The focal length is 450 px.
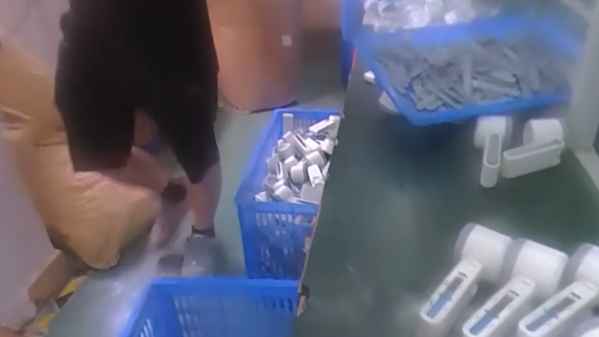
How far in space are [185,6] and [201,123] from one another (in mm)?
601

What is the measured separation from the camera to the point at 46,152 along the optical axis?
4.768ft

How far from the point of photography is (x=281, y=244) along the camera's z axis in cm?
123.6

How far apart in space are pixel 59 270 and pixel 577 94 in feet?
4.746

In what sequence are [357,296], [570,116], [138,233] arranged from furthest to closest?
1. [138,233]
2. [570,116]
3. [357,296]

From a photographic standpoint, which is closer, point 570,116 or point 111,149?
point 570,116

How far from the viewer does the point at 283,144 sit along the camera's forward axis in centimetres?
141.9

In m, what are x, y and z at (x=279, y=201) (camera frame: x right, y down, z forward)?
(-0.053, 0.088, 1.196)

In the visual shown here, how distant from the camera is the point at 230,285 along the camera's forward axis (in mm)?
964

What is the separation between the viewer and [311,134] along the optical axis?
1.465 meters

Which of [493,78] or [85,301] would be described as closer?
[493,78]

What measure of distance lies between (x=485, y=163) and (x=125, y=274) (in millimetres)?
1273

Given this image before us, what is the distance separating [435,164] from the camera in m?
0.780

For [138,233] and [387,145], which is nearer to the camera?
[387,145]

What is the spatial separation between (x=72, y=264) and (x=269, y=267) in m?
0.678

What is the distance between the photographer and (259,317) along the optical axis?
1.015 meters

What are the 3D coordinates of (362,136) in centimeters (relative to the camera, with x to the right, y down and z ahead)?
(10.9, -5.4, 77.2)

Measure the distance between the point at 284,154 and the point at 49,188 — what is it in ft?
2.729

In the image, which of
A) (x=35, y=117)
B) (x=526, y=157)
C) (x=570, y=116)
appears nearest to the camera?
(x=526, y=157)

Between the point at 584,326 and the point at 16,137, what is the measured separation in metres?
1.564

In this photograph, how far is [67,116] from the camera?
52.86 inches

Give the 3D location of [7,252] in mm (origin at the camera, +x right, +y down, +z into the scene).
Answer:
(-880, 254, 1354)

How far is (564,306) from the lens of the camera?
1.399ft
